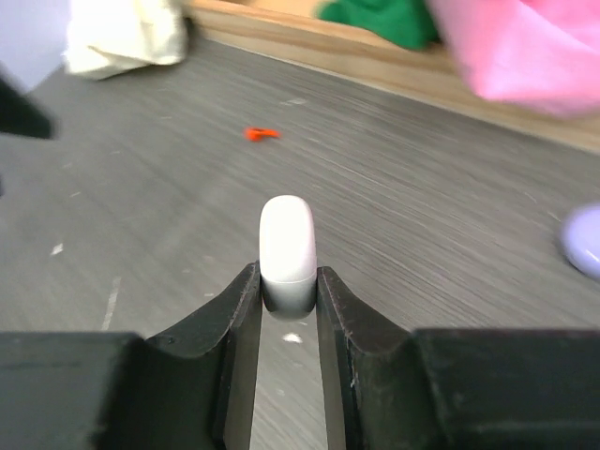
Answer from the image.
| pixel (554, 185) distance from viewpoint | 26.5 centimetres |
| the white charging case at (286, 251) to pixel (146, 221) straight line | 27.5 centimetres |
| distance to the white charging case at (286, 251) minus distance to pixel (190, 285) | -18.4 centimetres |
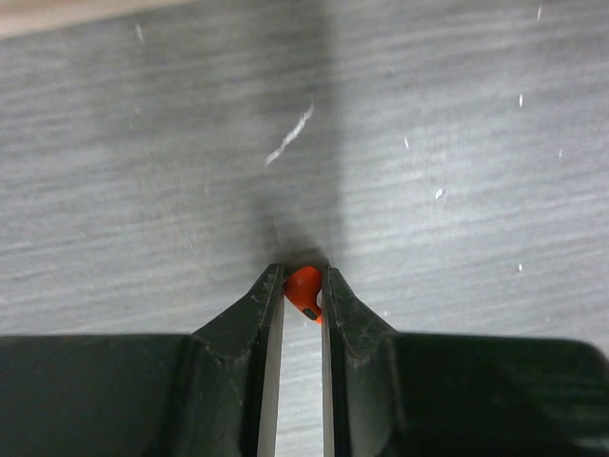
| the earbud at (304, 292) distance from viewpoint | 14.4 centimetres |
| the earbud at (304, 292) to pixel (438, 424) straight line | 11.5 centimetres |
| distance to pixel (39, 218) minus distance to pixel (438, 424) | 10.3 centimetres |
